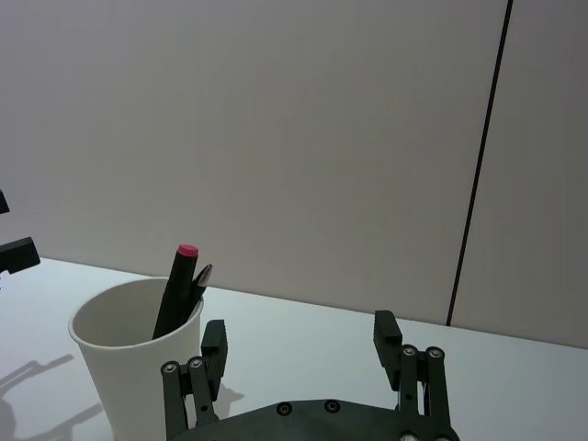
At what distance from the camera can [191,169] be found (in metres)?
0.446

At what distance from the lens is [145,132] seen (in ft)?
1.460

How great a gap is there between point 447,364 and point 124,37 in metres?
0.501

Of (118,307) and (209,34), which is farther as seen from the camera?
(209,34)

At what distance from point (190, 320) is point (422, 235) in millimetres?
261

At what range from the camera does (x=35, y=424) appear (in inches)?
11.72

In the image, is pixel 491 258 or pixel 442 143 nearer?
pixel 442 143

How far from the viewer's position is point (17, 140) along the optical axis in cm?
50.5

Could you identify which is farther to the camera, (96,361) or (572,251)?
(572,251)

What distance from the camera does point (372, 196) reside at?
15.51 inches

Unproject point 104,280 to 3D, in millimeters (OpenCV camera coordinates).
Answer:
(-266, 84, 509)

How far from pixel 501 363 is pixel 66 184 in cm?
58.9

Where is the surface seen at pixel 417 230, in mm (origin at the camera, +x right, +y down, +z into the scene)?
(136, 10, 393)

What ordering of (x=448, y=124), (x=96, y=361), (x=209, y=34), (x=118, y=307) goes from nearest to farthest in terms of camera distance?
(x=96, y=361) < (x=118, y=307) < (x=448, y=124) < (x=209, y=34)

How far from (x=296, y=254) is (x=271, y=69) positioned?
0.214 m

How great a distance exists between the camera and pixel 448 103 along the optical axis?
0.339 m

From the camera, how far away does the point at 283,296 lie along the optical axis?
475 mm

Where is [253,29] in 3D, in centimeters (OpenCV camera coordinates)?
(-4.0, -19.5, 36.6)

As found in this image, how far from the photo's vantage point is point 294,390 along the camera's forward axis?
33.8 centimetres

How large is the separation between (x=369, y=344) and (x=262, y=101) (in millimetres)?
290

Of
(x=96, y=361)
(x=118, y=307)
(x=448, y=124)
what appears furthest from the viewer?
(x=448, y=124)

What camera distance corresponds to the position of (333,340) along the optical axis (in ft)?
1.321

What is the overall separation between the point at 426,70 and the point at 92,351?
1.158 ft
